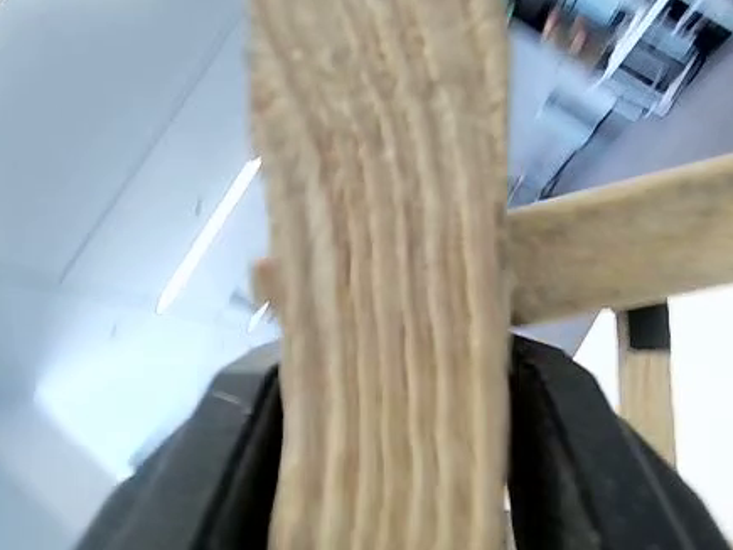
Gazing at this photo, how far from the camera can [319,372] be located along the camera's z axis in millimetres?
68

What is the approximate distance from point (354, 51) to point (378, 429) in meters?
0.056

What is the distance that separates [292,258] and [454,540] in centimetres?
4.4

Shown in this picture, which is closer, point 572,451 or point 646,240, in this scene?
point 572,451

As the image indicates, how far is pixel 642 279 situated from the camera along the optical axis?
0.085m

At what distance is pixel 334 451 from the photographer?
66 millimetres

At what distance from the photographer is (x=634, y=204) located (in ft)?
0.280

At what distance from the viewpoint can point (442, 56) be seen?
78 mm

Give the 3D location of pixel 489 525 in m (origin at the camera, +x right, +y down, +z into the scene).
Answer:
(0.015, 0.032, 0.061)

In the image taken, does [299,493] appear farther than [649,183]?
No

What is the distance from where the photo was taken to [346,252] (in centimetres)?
7.3

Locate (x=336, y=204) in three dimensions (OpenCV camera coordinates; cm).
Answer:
(-0.4, -1.0, 7.5)

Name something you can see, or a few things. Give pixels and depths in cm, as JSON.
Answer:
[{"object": "leg", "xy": [716, 216], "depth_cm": 8.2}]

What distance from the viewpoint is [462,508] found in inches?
2.45

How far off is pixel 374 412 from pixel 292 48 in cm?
5.6

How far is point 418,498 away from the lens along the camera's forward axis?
2.48 inches

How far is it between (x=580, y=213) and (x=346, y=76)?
0.148 ft
